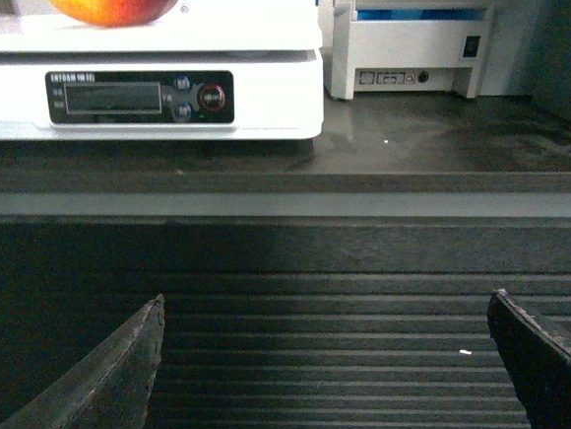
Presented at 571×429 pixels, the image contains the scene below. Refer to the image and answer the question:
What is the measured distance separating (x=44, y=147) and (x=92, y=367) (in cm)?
31.7

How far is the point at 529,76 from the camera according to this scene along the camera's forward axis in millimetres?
471

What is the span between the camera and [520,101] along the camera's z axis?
465mm

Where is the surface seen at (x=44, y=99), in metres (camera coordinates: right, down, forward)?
(-0.175, -0.084, 0.290)

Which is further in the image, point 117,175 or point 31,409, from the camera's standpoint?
point 117,175

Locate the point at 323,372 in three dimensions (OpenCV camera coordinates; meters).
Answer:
(0.036, 0.151, 0.379)

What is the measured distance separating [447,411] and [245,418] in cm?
20.7

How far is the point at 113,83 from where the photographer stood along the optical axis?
28.2 centimetres

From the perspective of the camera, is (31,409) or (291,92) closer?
(31,409)

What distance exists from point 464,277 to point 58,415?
1.062 ft

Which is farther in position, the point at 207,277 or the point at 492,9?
the point at 492,9

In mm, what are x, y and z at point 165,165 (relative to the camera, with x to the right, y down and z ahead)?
(-91, -37, 303)

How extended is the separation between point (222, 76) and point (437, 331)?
0.921 ft

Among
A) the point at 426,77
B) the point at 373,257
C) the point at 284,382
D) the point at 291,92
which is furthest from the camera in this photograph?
the point at 426,77

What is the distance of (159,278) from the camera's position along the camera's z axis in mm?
328

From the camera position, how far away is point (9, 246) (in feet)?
1.020

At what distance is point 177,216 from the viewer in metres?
0.304

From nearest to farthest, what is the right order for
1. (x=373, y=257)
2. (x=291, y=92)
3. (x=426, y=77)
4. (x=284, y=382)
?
(x=291, y=92)
(x=373, y=257)
(x=284, y=382)
(x=426, y=77)

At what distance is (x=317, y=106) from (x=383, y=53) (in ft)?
0.631

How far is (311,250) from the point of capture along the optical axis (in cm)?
31.4

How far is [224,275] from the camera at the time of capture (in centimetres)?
32.7

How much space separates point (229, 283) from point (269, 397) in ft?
0.480

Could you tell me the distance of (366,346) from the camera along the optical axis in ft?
1.198
